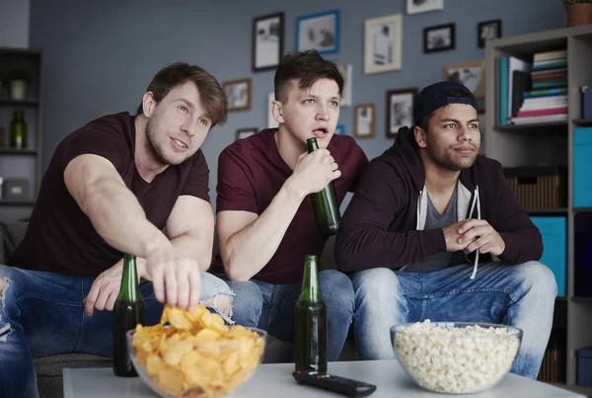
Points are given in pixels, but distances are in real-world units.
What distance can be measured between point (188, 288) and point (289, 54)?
4.72ft

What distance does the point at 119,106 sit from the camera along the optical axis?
5.80m

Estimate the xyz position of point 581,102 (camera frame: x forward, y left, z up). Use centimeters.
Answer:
(325, -134, 45)

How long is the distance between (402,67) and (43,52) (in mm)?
3381

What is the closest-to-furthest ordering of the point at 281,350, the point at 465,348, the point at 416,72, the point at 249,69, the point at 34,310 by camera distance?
the point at 465,348 → the point at 34,310 → the point at 281,350 → the point at 416,72 → the point at 249,69

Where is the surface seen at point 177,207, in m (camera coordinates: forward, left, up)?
(2.05, 0.35, -0.03)

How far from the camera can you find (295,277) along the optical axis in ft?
7.35

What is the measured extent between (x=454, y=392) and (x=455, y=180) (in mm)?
1269

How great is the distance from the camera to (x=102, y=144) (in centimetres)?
176

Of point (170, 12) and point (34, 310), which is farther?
point (170, 12)

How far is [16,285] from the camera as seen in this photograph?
5.61ft

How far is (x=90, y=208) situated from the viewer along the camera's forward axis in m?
1.46

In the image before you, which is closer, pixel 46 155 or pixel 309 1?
pixel 309 1

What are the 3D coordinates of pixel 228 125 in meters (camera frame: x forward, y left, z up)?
(5.14, 0.50, 0.54)

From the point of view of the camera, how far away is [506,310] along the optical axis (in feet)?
6.90

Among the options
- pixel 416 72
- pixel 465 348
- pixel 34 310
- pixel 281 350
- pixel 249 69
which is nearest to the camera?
pixel 465 348

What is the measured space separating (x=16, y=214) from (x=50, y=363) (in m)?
3.71

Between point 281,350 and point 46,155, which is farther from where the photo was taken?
point 46,155

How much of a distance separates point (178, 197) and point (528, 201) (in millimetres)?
1974

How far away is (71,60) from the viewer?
19.6 feet

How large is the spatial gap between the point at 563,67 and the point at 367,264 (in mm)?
1810

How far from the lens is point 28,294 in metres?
1.75

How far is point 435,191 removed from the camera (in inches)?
94.8
